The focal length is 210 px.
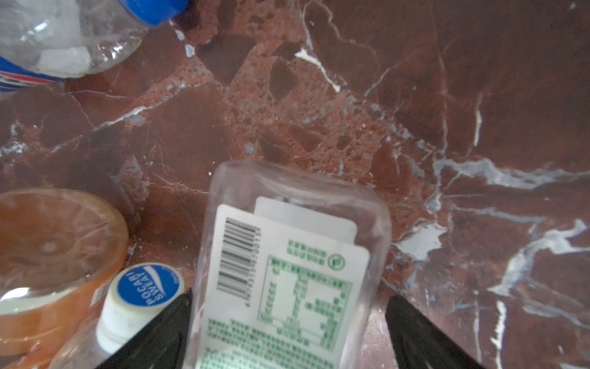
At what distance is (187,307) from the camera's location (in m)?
0.09

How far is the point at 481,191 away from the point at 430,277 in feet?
0.14

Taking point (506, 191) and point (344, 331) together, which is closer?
point (344, 331)

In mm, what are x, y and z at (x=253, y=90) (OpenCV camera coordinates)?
(-17, -46, 106)

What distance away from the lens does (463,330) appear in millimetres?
99

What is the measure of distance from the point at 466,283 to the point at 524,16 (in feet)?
0.34

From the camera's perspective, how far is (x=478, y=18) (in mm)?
83

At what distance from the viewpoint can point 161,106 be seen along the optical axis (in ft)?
0.39

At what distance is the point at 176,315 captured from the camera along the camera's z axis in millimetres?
81

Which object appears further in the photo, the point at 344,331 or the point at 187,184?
the point at 187,184

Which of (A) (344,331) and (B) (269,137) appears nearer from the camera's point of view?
(A) (344,331)

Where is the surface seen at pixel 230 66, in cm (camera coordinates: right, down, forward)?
(-2.9, -5.7, 10.7)

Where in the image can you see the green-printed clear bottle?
[287,255]

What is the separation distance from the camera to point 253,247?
0.227 feet

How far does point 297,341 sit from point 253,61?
0.12 metres

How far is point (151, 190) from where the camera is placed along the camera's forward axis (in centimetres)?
12.7

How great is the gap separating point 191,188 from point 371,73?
10.9 centimetres

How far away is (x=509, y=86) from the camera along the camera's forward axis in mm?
84
